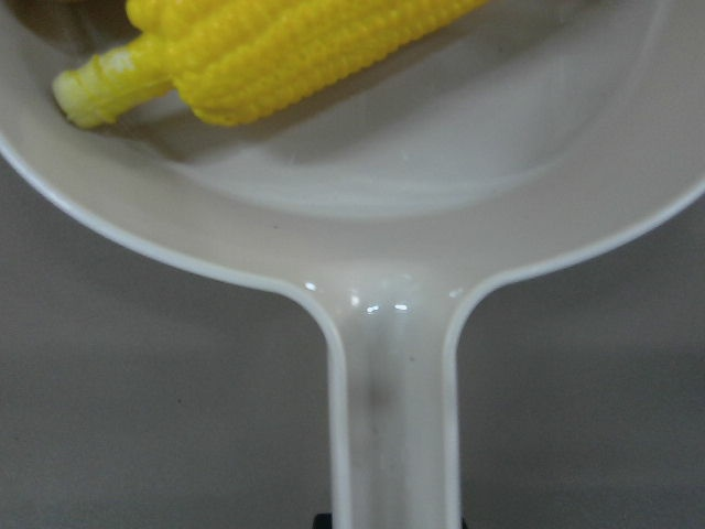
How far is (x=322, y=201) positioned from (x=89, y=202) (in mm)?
73

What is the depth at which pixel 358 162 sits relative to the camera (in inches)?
7.17

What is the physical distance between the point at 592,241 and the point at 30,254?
183 mm

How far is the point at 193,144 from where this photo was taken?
17.5 centimetres

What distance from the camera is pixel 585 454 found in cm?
21.8

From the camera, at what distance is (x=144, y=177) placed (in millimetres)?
160

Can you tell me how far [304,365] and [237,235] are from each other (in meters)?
0.066

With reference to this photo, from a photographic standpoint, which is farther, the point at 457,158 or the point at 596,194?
the point at 457,158

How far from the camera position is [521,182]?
18.5 cm

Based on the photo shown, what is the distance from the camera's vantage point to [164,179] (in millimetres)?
166

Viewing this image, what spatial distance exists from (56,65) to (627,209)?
18.0 cm

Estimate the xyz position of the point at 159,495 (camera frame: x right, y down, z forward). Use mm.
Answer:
(-78, 91, 205)

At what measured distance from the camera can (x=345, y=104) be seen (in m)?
0.178

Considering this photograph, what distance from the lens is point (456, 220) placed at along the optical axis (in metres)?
0.173

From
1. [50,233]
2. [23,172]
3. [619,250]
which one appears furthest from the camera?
[619,250]

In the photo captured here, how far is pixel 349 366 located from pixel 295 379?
5.8 centimetres

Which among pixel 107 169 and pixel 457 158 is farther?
pixel 457 158

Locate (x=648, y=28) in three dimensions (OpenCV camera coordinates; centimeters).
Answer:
(10.4, -8.5, 18.0)

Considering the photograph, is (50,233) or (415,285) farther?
(50,233)

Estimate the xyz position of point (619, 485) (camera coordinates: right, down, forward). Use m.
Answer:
(0.117, 0.095, 0.223)

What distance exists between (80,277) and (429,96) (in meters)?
0.139

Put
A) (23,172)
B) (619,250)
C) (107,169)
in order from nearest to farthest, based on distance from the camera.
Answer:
1. (23,172)
2. (107,169)
3. (619,250)

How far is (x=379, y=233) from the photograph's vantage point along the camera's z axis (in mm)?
169
